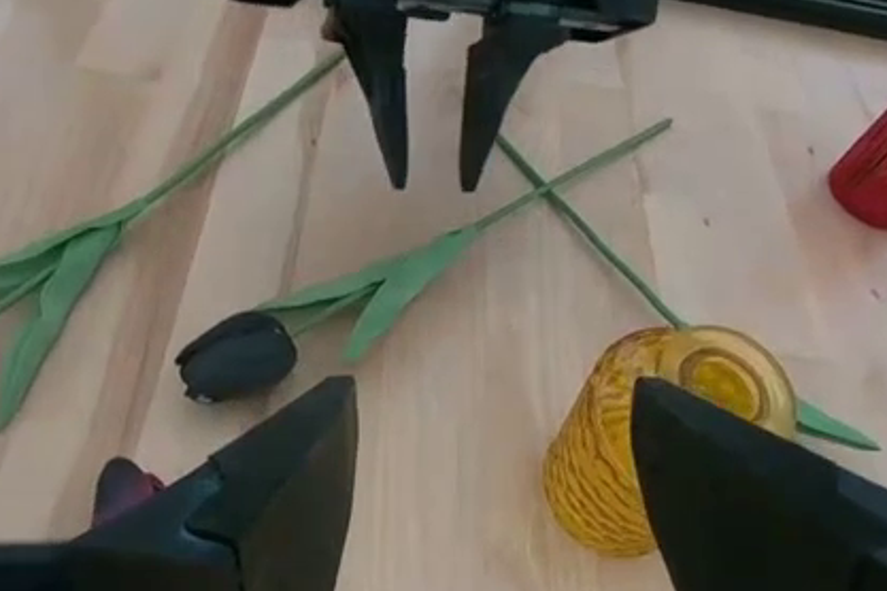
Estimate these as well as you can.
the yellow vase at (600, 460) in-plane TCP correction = 1.8 in right; 3.2 in down
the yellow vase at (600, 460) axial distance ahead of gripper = 4.0 in
